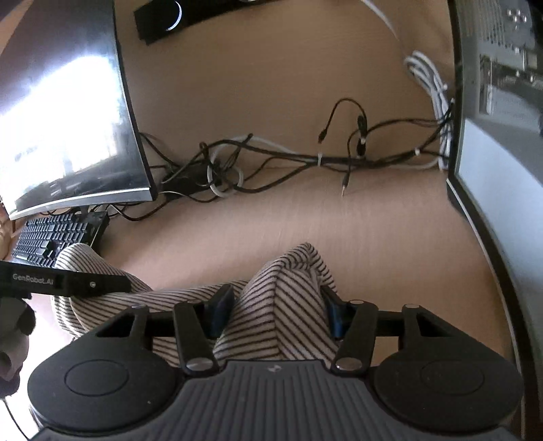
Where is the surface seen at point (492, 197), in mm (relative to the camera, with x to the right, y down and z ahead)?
(218, -31, 186)

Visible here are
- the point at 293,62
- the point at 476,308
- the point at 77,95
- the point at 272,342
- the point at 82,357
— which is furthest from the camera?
the point at 293,62

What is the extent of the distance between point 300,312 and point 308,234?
197 millimetres

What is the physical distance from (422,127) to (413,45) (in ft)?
0.41

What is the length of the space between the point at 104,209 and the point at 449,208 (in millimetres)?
563

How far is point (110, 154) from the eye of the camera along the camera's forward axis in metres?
0.26

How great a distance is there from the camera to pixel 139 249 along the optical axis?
348 mm

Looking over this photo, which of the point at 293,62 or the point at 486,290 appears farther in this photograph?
the point at 293,62

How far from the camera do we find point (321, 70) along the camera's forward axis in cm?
31.0

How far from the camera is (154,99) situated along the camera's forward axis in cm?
39.7

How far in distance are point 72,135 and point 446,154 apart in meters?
0.54

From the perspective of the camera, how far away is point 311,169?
1.268 feet

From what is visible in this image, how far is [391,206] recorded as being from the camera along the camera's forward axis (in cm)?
31.1

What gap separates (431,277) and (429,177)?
0.639 feet

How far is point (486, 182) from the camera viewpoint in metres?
0.20

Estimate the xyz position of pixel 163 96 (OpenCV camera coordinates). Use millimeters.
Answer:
(-192, -236, 389)

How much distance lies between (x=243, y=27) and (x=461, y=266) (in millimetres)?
415

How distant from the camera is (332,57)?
29.4cm

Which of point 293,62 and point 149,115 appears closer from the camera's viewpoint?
point 293,62

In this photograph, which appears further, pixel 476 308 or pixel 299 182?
pixel 299 182

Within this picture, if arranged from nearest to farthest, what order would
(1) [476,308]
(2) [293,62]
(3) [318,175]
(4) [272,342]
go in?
(4) [272,342] → (1) [476,308] → (2) [293,62] → (3) [318,175]

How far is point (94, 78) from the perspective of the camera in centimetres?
20.4

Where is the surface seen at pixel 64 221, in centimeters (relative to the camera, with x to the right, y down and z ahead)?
(-39.3, -1.5, 37.8)
